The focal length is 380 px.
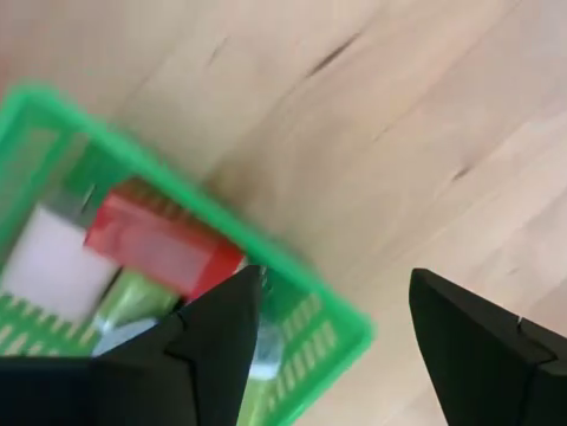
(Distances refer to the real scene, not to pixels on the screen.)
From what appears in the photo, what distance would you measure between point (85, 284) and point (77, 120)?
77 millimetres

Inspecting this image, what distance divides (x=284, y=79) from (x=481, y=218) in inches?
5.02

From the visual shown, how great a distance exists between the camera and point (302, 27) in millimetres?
171

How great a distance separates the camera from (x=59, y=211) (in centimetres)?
16.5

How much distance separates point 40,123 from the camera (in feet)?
0.44

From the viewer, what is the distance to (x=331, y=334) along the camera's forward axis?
165 mm

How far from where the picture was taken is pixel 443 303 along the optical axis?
8.3 centimetres

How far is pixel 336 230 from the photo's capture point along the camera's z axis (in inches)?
7.85

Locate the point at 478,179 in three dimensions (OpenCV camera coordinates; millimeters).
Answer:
(103, -18, 196)

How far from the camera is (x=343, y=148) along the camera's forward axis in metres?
0.19

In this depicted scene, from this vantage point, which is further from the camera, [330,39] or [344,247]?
[344,247]

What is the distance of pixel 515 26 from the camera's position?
0.576 feet

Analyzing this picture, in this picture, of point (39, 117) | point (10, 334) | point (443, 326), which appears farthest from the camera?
point (10, 334)

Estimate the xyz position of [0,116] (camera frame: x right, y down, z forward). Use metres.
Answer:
(-0.087, -0.030, 0.121)

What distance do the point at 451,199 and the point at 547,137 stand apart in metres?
0.06

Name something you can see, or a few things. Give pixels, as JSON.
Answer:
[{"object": "green mesh tray", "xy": [25, 131]}]

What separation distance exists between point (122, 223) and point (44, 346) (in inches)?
3.09

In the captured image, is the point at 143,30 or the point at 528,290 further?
the point at 528,290
